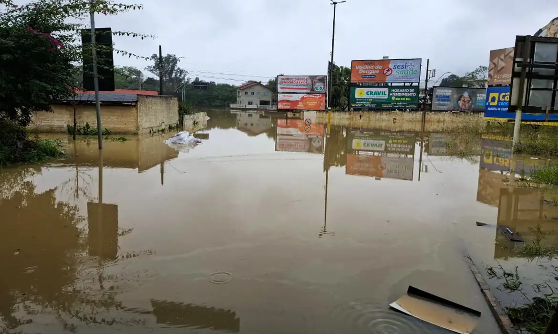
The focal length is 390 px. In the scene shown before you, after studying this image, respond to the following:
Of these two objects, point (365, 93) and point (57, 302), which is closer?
point (57, 302)

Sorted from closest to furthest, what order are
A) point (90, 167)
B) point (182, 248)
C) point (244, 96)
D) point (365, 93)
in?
point (182, 248), point (90, 167), point (365, 93), point (244, 96)

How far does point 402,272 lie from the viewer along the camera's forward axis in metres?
4.64

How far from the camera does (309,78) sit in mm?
39406

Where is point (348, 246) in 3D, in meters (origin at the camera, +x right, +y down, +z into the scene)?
(0.97, 1.12, 5.41)

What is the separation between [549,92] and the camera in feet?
42.2

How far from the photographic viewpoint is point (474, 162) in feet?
43.5

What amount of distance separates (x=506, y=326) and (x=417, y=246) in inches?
81.0

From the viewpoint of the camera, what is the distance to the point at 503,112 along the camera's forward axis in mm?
20312

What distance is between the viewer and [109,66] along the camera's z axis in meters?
13.2

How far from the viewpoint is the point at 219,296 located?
399 centimetres

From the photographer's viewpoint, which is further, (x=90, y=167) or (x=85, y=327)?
(x=90, y=167)

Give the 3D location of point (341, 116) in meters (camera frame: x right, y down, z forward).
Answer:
(5.64, -4.53, 34.69)

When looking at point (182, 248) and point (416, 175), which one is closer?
point (182, 248)

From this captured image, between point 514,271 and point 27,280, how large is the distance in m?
5.67

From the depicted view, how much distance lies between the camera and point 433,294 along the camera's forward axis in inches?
162

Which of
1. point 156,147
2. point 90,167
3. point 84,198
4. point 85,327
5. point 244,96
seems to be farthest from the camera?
point 244,96

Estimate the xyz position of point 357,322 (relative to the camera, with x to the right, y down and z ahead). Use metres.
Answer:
(0.74, 1.46, 3.60)

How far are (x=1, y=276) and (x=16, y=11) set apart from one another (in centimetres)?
947

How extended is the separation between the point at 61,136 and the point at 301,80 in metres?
26.1

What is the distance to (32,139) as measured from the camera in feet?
43.7

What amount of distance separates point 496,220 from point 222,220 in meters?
4.87

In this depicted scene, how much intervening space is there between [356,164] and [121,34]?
848 cm
